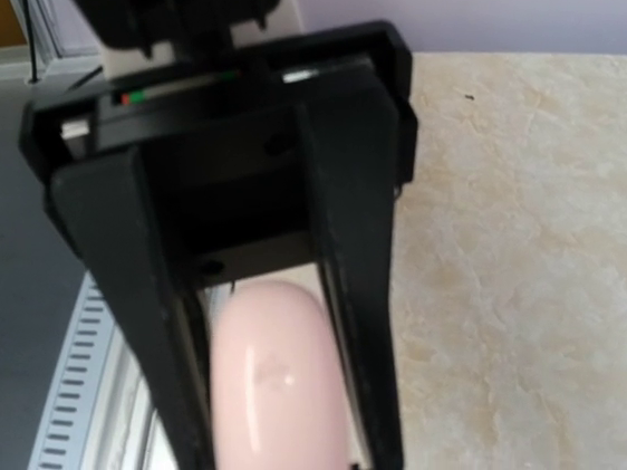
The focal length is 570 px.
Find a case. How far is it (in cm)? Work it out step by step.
Location: (279, 381)
Edges: (211, 378), (342, 374)
Size in the image = sqrt((342 - 211)^2 + (378 - 374)^2) = 131 px
Physical size: about 2.1 cm
Distance = focal length * physical size / size in the image = 570 * 2.1 / 131 = 9.1 cm
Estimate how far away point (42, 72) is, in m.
0.701
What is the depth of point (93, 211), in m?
0.114
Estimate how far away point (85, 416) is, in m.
0.384
